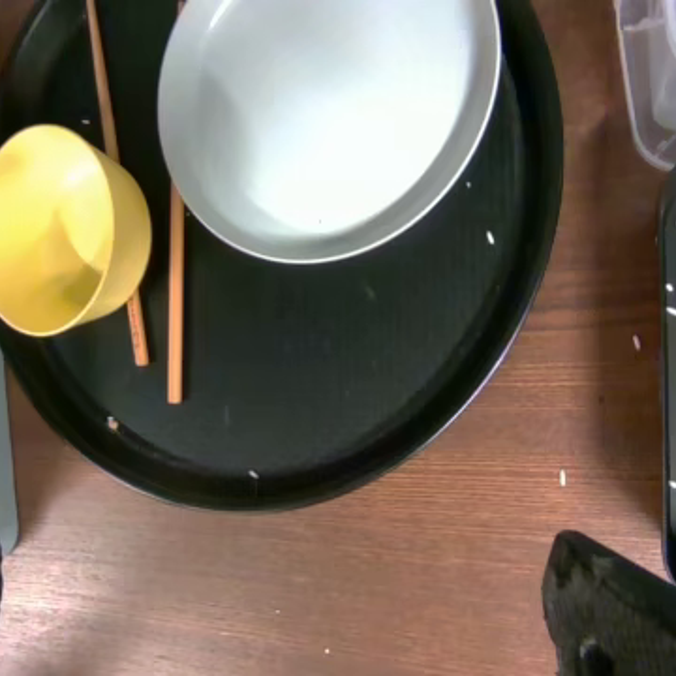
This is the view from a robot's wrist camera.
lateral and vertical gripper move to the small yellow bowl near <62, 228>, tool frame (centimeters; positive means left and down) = (+13.8, +3.0)
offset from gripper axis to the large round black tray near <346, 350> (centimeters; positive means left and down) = (-4.1, +7.3)
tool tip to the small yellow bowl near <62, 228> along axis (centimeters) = 32.2
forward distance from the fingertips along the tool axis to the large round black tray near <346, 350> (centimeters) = 22.7
